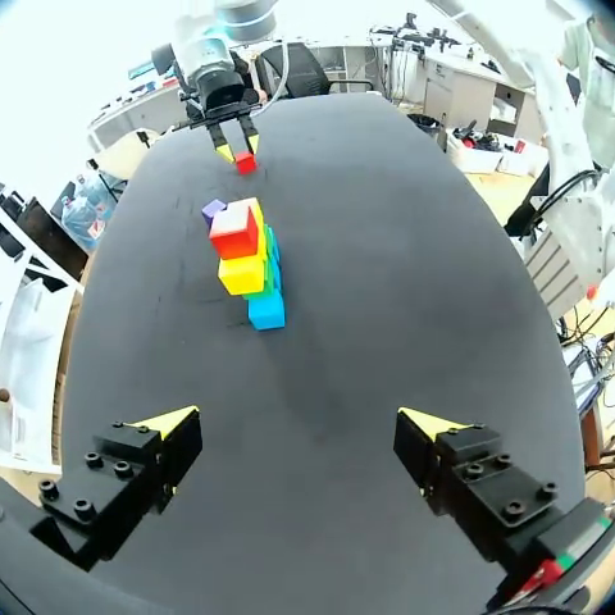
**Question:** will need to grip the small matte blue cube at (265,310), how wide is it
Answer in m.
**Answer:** About 0.033 meters, judging by the image.

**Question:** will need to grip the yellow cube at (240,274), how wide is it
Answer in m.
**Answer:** About 0.036 meters, judging by the image.

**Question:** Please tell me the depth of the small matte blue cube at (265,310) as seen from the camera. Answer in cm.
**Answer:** 25.6 centimeters.

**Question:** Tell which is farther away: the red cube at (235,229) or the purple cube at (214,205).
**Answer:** The purple cube is the farther one.

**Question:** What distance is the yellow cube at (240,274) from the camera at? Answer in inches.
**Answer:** Depth: 8.2 inches.

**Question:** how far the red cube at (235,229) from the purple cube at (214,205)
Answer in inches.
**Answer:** Close to 7.5 inches.

